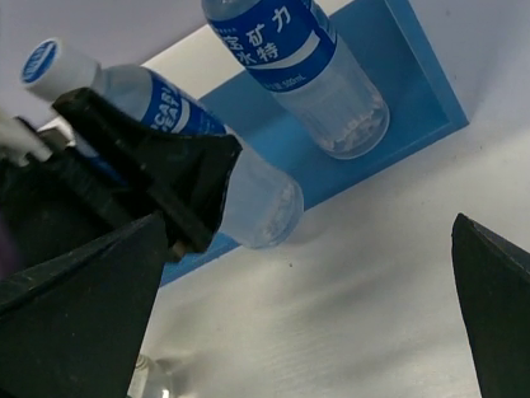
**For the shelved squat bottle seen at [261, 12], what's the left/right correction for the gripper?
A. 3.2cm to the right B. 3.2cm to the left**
B.

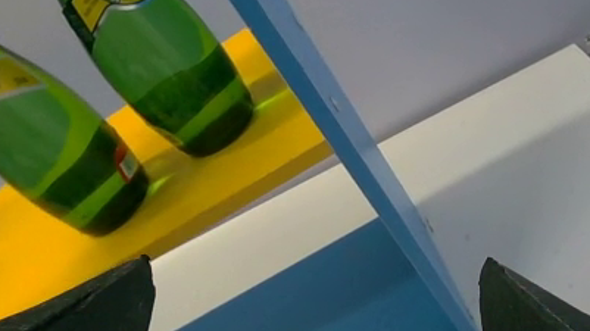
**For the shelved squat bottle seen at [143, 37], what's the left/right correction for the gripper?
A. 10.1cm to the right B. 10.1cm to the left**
B.

